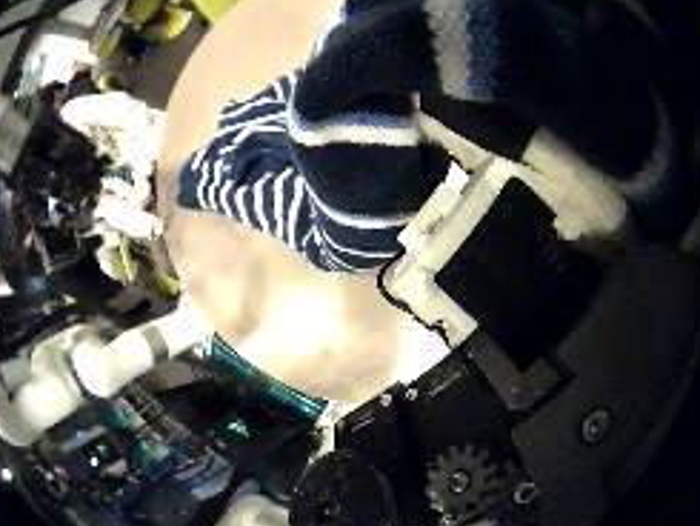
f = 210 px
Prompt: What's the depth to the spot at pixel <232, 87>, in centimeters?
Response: Approx. 27.3 centimeters.

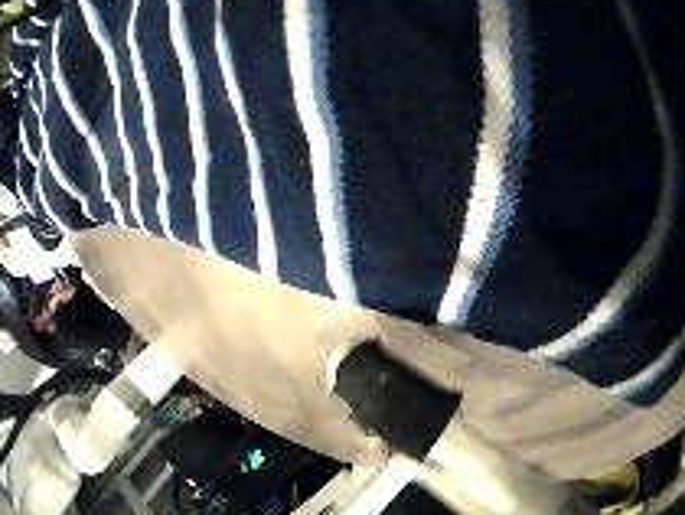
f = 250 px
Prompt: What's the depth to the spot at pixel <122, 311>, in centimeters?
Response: Approx. 28.8 centimeters.

